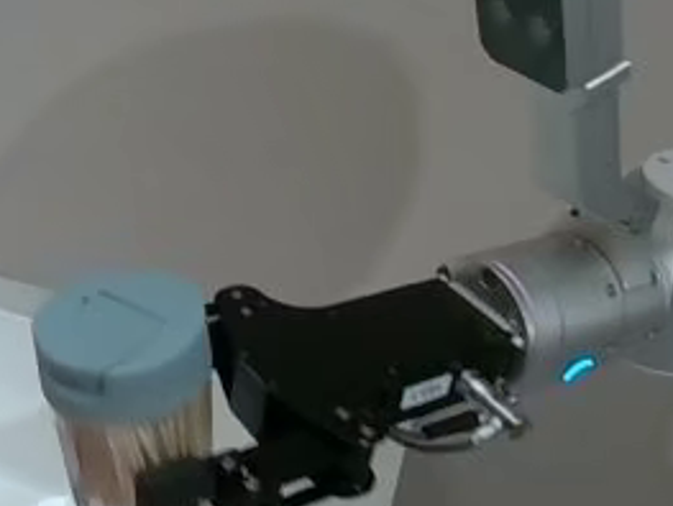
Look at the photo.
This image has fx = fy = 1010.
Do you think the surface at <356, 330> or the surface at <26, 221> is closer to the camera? surface at <356, 330>
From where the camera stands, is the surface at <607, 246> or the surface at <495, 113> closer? surface at <607, 246>
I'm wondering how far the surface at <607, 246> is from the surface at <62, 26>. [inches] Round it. 22
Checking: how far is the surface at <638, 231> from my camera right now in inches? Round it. 16
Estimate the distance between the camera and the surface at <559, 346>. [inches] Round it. 15
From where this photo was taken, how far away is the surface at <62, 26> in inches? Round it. 32
